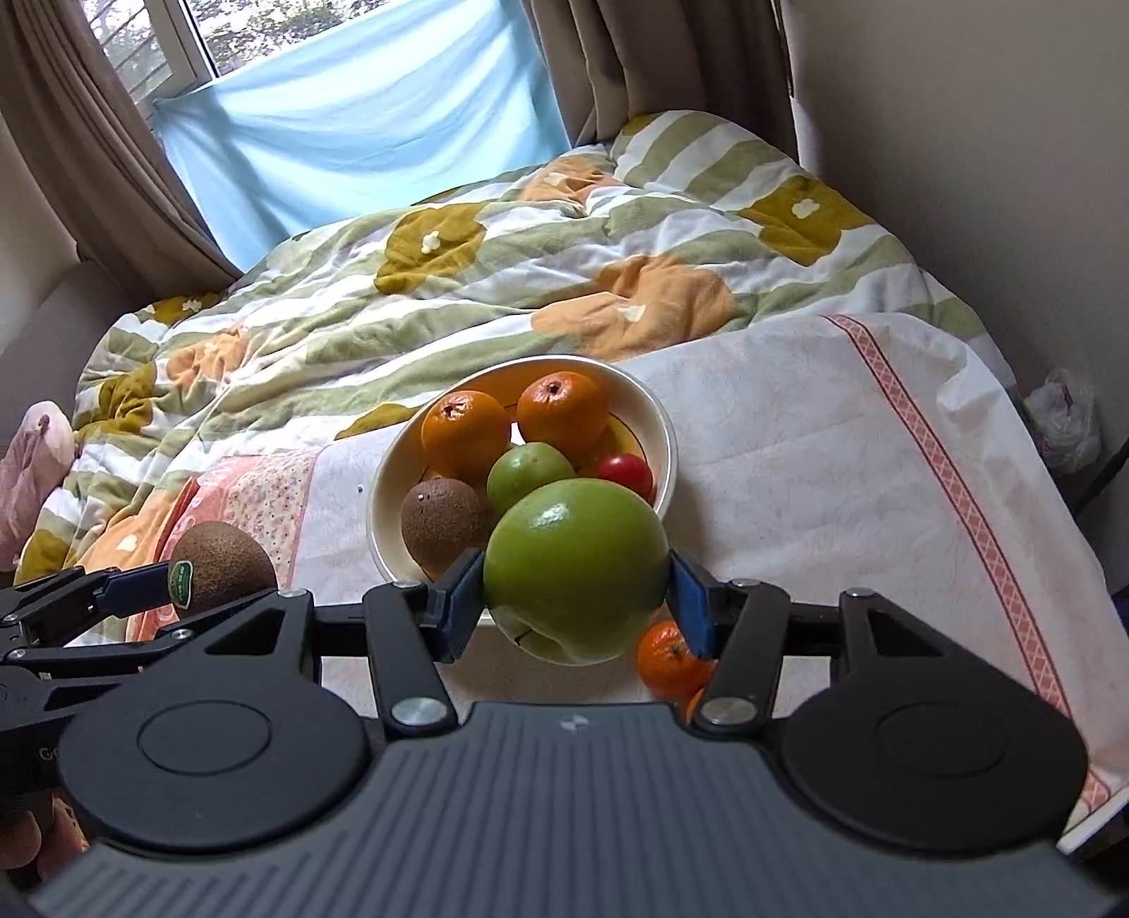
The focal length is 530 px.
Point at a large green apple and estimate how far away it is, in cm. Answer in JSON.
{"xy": [578, 559], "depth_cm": 11.6}
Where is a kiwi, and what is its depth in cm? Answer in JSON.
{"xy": [217, 565], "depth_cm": 14.7}
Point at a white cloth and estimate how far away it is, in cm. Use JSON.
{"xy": [844, 450], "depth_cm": 30.3}
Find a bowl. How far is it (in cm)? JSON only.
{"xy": [641, 428], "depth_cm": 33.7}
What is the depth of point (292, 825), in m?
0.03
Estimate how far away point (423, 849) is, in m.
0.04
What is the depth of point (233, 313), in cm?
112.6
